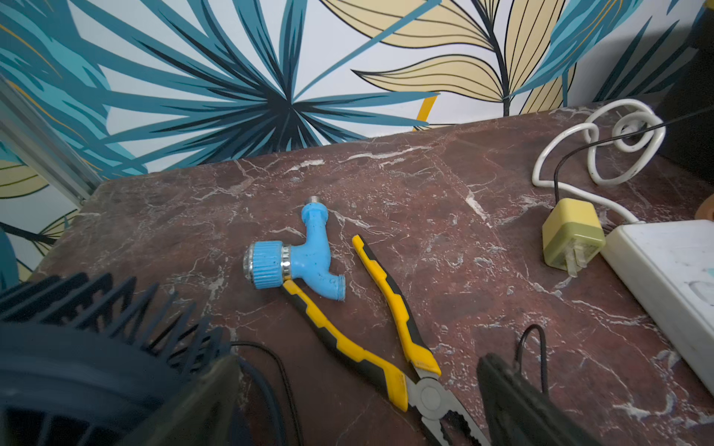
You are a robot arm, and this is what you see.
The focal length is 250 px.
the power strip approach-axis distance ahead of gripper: 0.10 m
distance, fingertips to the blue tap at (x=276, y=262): 0.13 m
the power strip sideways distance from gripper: right: 0.23 m
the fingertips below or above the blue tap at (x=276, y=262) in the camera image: below
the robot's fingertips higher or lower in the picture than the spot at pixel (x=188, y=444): higher
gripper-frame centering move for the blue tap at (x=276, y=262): left: 0.06 m, then down: 0.03 m
